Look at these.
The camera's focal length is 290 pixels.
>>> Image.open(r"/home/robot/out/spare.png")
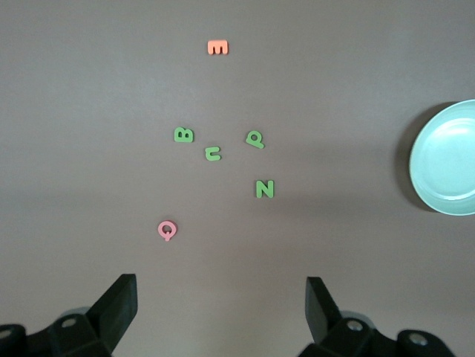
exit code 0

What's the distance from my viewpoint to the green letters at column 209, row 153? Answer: About 50.2 cm.
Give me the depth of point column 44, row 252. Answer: About 54.2 cm.
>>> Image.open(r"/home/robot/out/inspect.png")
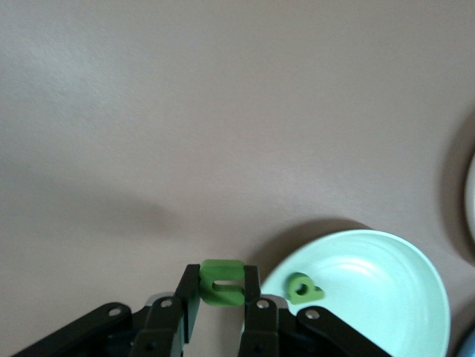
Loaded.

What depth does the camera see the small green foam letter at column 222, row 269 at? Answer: About 14.7 cm.
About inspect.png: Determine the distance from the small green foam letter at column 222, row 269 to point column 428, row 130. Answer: About 24.8 cm.
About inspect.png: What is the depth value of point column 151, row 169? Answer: About 22.6 cm.
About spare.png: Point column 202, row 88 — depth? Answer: About 48.4 cm.
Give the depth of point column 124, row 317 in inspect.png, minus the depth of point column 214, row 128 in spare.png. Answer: -39.0 cm.
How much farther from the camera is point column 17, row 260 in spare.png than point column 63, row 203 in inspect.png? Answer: 32.9 cm.
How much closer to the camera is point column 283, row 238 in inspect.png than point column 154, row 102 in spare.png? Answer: 23.4 cm.
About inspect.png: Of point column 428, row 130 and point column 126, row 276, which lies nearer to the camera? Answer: Point column 126, row 276.
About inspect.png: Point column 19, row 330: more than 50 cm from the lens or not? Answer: No.
